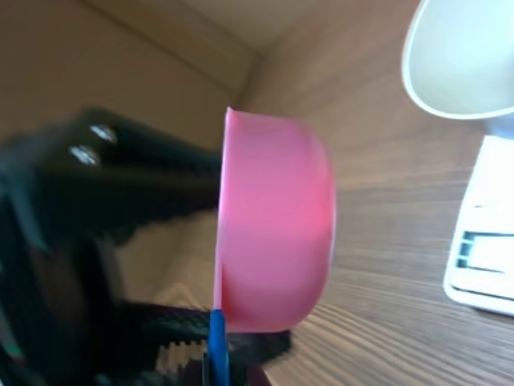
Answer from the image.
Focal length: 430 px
wondering how long the pink scoop at [278, 189] is
Report lengths in cm.
Answer: It's 6.0 cm long.
Not the length, the width: how wide is the pink scoop at [278, 189]? Report lengths in cm.
Answer: Somewhere near 3.0 cm.
Estimate depth: the pink scoop at [278, 189]. Report lengths in cm.
Answer: About 11.0 cm.
